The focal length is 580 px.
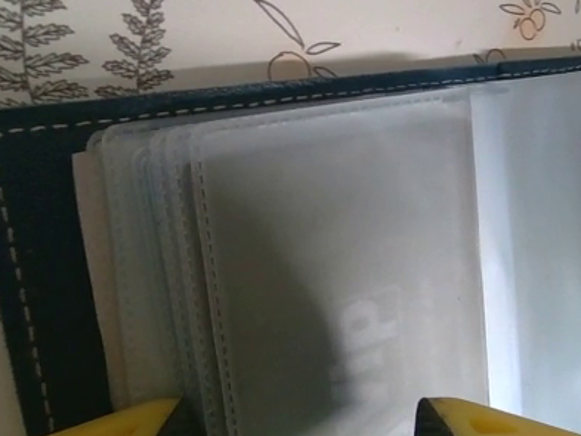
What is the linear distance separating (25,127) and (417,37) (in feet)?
0.250

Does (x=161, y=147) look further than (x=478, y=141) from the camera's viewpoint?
No

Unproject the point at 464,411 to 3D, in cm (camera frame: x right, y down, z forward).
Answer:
(2.5, 2.8, 8.2)

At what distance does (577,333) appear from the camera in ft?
0.441

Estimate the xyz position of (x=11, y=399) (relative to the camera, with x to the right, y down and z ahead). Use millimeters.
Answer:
(-43, 28, 88)

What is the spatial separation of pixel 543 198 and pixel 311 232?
0.198ft

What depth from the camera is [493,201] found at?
0.118 metres

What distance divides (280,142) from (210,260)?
22 mm

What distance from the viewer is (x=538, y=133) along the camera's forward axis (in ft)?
0.407

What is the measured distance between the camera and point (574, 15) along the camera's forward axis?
0.138 meters

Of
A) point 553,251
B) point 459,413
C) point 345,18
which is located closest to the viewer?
point 459,413

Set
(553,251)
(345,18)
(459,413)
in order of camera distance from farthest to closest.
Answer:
1. (553,251)
2. (345,18)
3. (459,413)

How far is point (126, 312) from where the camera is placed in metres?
0.088

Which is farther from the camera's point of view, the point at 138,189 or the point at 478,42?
the point at 478,42

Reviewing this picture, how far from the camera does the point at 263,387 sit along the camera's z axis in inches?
3.76

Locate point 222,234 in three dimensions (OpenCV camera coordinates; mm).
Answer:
(-10, 2, 89)

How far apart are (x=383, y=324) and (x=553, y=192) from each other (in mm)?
53

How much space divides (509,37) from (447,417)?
0.088 m

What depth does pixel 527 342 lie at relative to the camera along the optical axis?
12.7 centimetres

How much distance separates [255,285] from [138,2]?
1.91 inches

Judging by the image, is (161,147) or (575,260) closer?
(161,147)

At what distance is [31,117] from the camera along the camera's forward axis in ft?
0.275

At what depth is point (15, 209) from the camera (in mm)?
84
